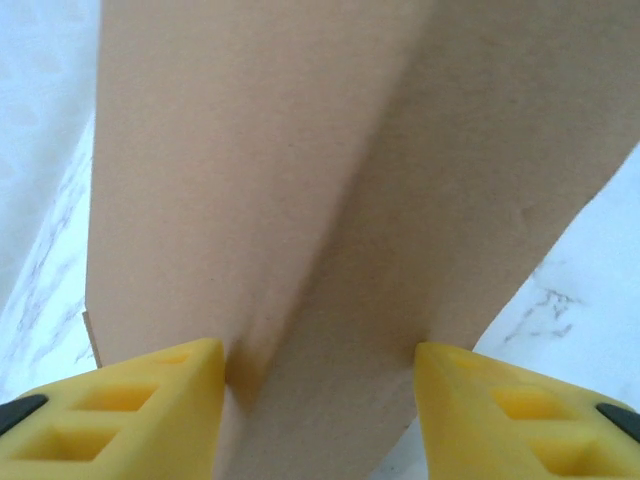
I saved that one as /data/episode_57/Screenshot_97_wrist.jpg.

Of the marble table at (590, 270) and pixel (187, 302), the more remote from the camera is the marble table at (590, 270).
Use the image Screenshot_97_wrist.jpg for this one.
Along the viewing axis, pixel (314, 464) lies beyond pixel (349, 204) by 54 millimeters.
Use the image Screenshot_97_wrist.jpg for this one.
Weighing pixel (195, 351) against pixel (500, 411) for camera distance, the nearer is pixel (500, 411).
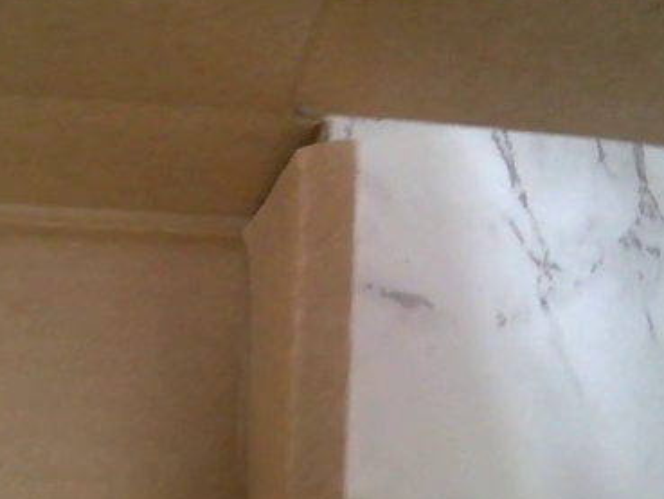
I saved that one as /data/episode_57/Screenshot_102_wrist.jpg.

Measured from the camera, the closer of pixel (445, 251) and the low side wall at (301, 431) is the low side wall at (301, 431).
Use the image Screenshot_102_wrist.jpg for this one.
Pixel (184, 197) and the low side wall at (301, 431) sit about 54 millimeters from each other.
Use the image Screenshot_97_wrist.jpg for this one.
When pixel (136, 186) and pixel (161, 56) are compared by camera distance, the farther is pixel (136, 186).
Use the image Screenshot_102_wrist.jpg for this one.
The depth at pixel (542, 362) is 146 millimeters.
